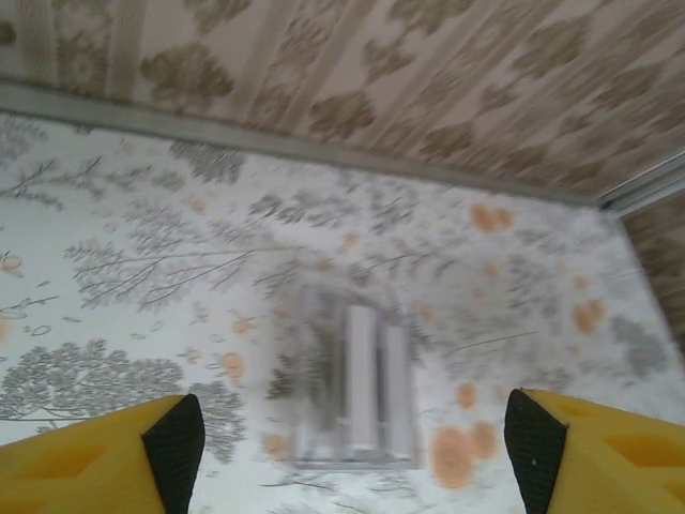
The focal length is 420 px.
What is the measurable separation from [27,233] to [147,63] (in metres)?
0.15

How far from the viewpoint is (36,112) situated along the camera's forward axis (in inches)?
11.00

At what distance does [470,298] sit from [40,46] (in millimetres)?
404

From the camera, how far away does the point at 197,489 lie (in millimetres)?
240

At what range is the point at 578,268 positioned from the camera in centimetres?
55.6

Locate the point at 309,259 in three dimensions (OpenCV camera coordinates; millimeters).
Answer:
(-30, 2, 343)

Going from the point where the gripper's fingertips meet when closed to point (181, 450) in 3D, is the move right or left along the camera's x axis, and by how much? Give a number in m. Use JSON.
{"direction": "left", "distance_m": 0.035}

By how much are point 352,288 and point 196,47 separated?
0.714 ft

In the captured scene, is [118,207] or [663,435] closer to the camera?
[663,435]

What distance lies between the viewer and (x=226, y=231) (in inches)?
12.39

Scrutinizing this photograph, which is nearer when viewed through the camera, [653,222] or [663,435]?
[663,435]

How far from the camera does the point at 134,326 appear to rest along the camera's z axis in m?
0.26

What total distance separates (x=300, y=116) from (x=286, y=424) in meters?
0.26

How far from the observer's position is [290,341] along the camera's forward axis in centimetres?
30.6

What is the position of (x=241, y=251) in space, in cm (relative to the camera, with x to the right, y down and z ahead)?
(-7.9, -0.5, 31.5)

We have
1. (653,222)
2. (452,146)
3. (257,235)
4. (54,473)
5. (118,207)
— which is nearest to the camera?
(54,473)

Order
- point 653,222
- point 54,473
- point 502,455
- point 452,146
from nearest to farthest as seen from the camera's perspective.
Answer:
point 54,473
point 502,455
point 452,146
point 653,222

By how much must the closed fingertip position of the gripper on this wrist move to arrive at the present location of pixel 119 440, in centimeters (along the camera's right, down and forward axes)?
(-4.0, -0.4, -2.5)

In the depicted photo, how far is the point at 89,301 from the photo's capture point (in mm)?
250

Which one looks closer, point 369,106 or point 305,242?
point 305,242

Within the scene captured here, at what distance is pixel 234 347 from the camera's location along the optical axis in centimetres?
28.4

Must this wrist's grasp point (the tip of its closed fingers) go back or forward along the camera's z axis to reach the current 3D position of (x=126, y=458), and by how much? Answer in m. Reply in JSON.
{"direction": "back", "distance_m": 0.029}

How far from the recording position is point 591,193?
695 mm

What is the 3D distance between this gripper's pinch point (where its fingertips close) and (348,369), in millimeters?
158

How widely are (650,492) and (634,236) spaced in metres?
0.80

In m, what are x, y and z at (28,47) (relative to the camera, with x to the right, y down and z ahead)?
(-0.210, -0.139, 0.273)

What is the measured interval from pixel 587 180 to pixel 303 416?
0.59 m
